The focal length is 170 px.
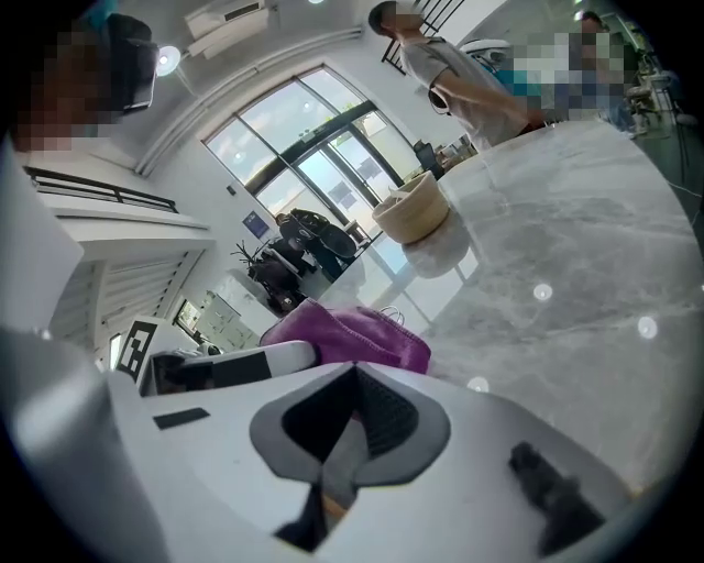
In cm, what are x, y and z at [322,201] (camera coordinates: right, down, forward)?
(-64.5, -155.2, 307.1)

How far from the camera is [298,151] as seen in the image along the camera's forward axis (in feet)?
8.946

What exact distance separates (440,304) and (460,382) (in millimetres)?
91

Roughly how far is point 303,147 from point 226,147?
5.466 ft

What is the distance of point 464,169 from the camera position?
0.488m

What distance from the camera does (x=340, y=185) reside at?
10.220ft

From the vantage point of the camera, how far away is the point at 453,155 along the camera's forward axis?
2.650m

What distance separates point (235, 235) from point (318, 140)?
2505mm

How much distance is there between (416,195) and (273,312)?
2.688 m

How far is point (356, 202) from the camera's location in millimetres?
3262

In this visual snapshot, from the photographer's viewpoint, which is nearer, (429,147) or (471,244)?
(471,244)

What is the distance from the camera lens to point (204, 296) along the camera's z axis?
254.9cm

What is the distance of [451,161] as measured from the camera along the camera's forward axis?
101.37 inches

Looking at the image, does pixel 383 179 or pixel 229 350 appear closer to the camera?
pixel 229 350

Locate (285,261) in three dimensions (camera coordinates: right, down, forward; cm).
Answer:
(-109.6, -29.4, 247.0)

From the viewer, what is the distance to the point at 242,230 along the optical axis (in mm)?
2558

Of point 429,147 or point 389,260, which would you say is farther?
point 429,147
